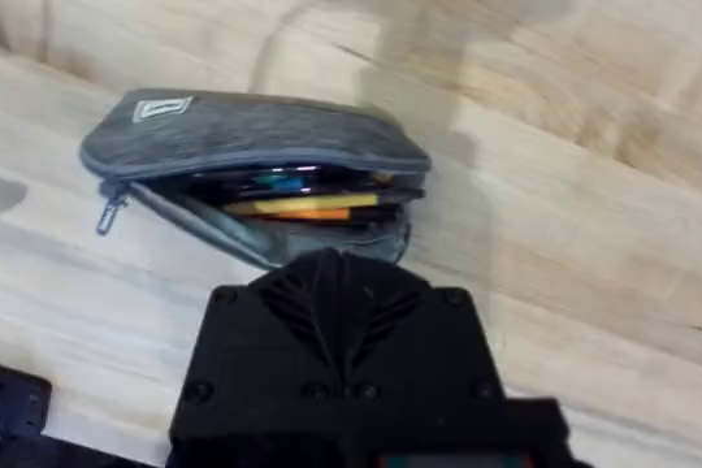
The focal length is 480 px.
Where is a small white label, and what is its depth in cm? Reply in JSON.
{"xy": [154, 108], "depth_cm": 31.7}
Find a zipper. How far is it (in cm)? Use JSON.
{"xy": [116, 202], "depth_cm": 31.3}
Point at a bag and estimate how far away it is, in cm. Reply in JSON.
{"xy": [177, 131], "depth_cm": 29.0}
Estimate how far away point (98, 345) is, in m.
0.440
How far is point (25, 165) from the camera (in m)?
0.378
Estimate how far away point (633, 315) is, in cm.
41.7
